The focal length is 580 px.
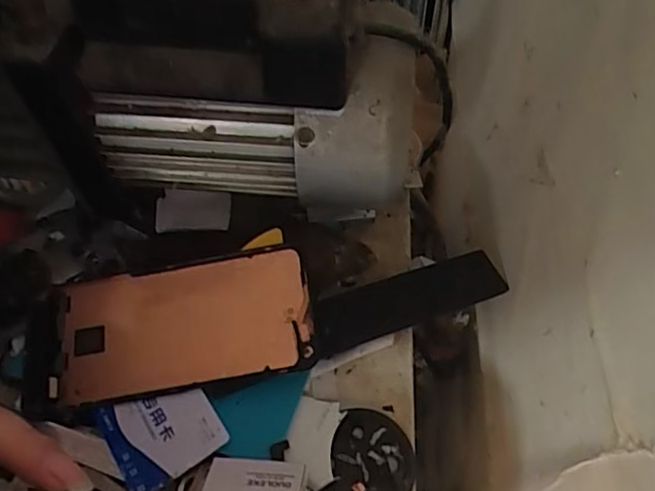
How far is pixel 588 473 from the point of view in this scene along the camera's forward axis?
235 mm

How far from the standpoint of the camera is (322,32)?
0.26 metres

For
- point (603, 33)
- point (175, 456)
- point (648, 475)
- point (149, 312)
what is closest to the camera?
point (648, 475)

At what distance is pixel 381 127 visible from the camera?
285 mm

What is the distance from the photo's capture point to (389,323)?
345 mm

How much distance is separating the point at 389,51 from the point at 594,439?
19.5 cm

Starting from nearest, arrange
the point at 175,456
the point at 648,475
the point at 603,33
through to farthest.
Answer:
the point at 648,475 < the point at 603,33 < the point at 175,456

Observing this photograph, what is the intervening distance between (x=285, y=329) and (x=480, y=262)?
13.4 centimetres

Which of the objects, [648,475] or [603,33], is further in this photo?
[603,33]

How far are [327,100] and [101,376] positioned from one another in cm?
19.1

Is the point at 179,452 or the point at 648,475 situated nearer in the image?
the point at 648,475

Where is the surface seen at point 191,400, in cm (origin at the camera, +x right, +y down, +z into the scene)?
(-7.2, 8.2, 30.9)

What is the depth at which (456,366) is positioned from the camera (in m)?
0.46

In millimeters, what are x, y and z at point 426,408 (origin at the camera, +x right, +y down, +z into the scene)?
(78, 128, 456)

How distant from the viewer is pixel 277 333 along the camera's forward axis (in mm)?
316

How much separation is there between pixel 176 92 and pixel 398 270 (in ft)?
0.55

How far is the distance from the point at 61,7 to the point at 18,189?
0.608ft

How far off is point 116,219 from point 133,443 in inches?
5.44

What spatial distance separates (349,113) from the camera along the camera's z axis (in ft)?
0.93

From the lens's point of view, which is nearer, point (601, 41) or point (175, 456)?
point (601, 41)

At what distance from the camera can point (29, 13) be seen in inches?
10.37

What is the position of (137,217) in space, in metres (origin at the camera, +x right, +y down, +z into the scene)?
(-0.119, -0.018, 0.368)

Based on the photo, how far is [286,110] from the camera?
0.28m
